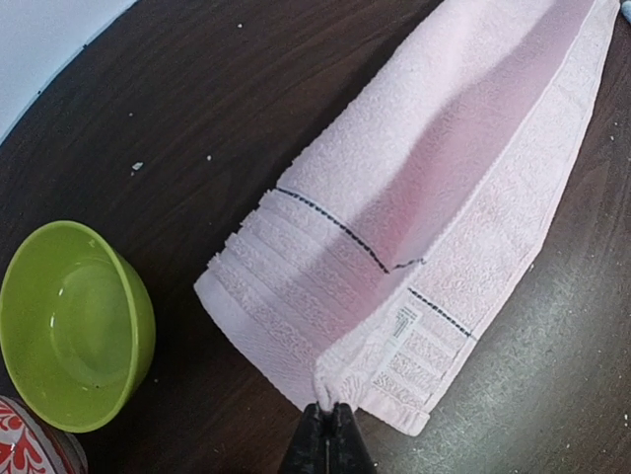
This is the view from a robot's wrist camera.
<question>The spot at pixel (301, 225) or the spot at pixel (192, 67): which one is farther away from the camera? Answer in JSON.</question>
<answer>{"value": "spot at pixel (192, 67)"}</answer>
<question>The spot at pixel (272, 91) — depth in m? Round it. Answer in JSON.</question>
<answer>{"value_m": 0.21}</answer>
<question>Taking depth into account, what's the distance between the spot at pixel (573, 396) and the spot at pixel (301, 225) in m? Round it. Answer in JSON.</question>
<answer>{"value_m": 0.22}</answer>
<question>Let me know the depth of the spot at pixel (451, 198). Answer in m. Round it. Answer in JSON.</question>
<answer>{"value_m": 0.19}</answer>
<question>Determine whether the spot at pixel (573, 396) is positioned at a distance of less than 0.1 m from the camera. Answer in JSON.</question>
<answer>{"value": false}</answer>
